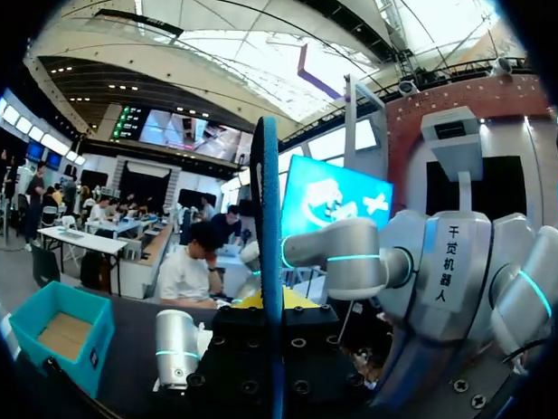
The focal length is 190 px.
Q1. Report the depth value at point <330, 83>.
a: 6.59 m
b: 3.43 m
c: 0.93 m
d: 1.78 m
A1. d

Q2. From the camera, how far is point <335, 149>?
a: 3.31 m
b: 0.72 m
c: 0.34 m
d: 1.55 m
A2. a

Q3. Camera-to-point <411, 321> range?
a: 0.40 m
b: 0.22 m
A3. a

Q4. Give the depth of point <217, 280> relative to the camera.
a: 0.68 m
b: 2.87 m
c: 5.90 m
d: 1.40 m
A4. d

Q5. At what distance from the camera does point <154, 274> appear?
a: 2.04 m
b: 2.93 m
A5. a

